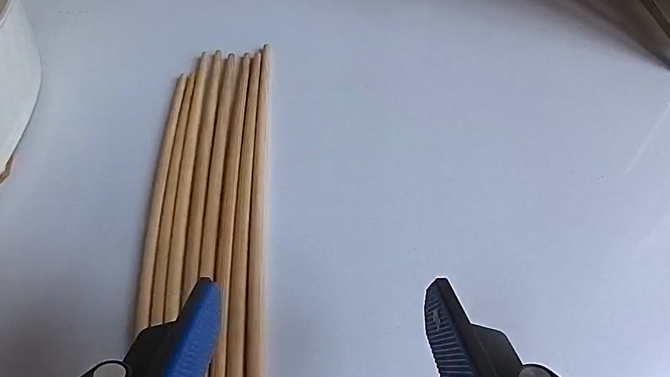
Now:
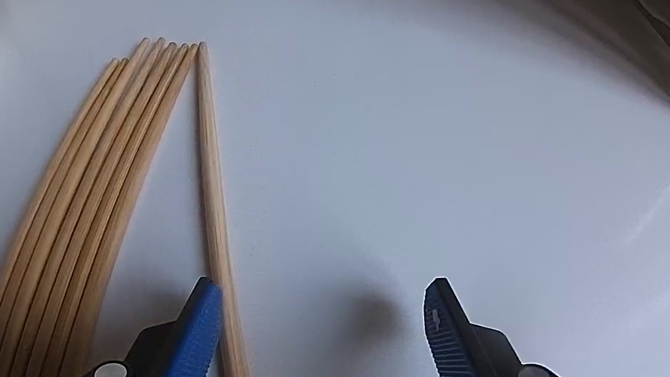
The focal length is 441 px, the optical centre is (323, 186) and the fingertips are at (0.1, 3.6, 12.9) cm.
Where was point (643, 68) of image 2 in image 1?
[620, 26]
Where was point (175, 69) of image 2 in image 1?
[248, 77]
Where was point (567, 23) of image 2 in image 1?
out of view
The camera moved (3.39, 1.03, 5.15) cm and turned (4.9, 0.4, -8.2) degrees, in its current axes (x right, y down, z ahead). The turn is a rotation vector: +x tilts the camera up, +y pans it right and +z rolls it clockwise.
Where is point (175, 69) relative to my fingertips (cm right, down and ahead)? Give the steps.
In image 1: (248, 77)
Lens distortion: too large to triangulate
Estimated depth ~ 21.1 cm
Right of the camera ~ -7.5 cm
Down from the camera ~ -5.9 cm
Offset = (right, down, depth) - fingertips = (-7.5, -5.9, 21.1) - (0.1, 3.6, 12.9) = (-7.6, -9.5, 8.2) cm
Is that point where the fingertips would close? no
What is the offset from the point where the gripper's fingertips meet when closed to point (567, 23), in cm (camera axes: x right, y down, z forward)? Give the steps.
In image 1: out of view, so can't triangulate
Estimated depth ~ 24.3 cm
Right of the camera ~ 16.1 cm
Down from the camera ~ -10.7 cm
Offset = (right, down, depth) - fingertips = (16.1, -10.7, 24.3) - (0.1, 3.6, 12.9) = (16.0, -14.3, 11.4) cm
Is that point where the fingertips would close? no
